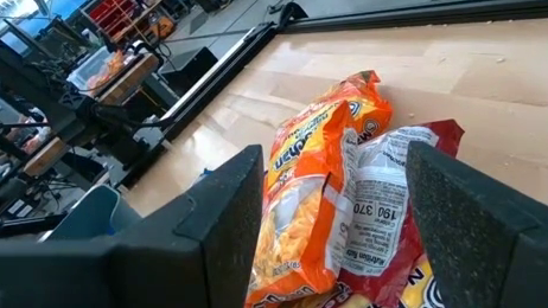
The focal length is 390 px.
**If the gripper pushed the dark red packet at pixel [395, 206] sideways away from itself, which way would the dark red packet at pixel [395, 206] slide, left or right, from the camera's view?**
right

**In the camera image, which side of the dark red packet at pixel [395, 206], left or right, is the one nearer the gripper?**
left

